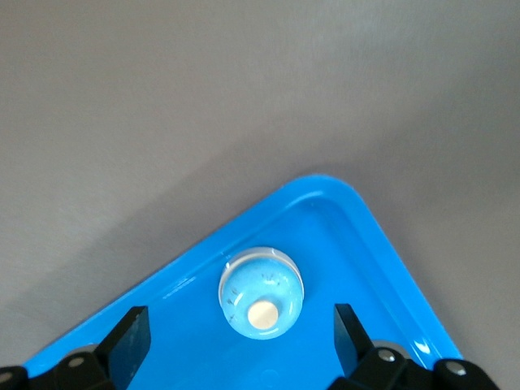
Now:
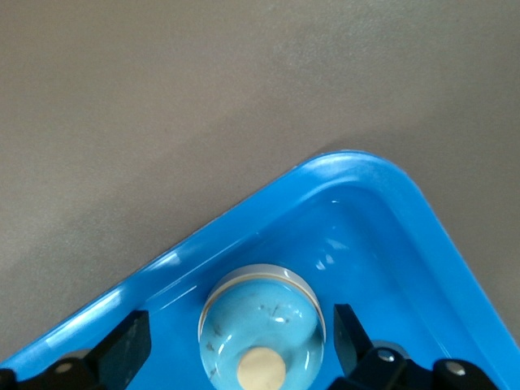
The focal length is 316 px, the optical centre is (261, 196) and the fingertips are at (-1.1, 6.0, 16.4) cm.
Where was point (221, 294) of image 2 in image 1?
[235, 268]
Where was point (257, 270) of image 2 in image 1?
[259, 253]
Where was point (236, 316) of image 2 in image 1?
[246, 282]
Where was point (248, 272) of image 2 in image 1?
[253, 254]
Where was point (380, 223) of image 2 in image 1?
[341, 221]
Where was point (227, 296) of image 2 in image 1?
[239, 269]
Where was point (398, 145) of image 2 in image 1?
[351, 170]
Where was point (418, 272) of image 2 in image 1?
[364, 253]
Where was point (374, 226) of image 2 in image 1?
[338, 222]
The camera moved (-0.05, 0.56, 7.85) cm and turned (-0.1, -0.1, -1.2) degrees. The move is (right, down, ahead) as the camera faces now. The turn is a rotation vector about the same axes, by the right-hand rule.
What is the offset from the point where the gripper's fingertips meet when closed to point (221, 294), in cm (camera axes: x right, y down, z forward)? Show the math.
Match in image 1: (235, 268)
Lens distortion: small
With the camera's turn undone = (235, 268) rotated by (0.1, 0.1, 1.2) degrees = (234, 267)
Shift in y = 267 - 294 = -27 px
Pixels from centre = 267 - 196 = 71 px
Depth = (focal length · move down - pixels from centre · move ahead) / shift = (316 · 0.56 - 71 · 7.85) / (-27) = (176.96 - 557.35) / (-27) = -380.39 / (-27) = 14.1 cm
Right of the camera = (x - centre x) · depth / focal length = (221 - 261) · 14.1 / 316 = -1.8 cm
Down from the camera = (y - centre y) · depth / focal length = (294 - 196) · 14.1 / 316 = 4.4 cm
Offset = (right, down, depth) - fingertips = (-1.8, 4.4, 14.1) - (-1.1, 6.0, 16.4) = (-0.7, -1.6, -2.3) cm
If I closed now, would that point be between the fingertips? no
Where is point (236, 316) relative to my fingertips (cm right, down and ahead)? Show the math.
Match in image 1: (246, 282)
Lens distortion: small
With the camera's turn undone = (246, 282) rotated by (0.1, 0.1, 1.2) degrees = (245, 281)
Shift in y = 281 - 316 = -35 px
Pixels from centre = 281 - 196 = 85 px
Depth = (focal length · move down - pixels from centre · move ahead) / shift = (316 · 0.56 - 85 · 7.85) / (-35) = (176.96 - 667.25) / (-35) = -490.29 / (-35) = 14.0 cm
Right of the camera = (x - centre x) · depth / focal length = (236 - 261) · 14.0 / 316 = -1.1 cm
Down from the camera = (y - centre y) · depth / focal length = (316 - 196) · 14.0 / 316 = 5.3 cm
Offset = (right, down, depth) - fingertips = (-1.1, 5.3, 14.0) - (-1.1, 6.0, 16.4) = (0.0, -0.7, -2.4) cm
If I closed now, would that point be between the fingertips? yes
